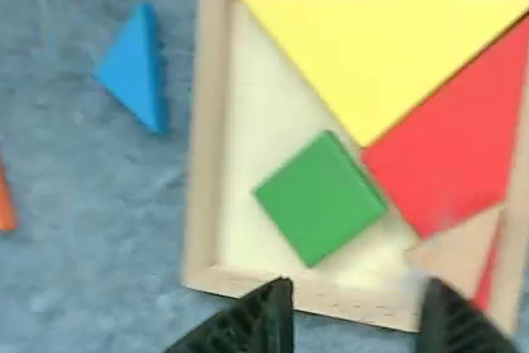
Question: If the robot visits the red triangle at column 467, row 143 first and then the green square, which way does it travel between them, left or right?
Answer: Left

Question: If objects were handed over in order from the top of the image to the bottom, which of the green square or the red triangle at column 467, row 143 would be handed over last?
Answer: The green square

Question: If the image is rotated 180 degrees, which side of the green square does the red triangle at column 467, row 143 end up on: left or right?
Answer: Left

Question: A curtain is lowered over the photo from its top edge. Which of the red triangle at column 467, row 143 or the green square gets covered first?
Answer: The red triangle

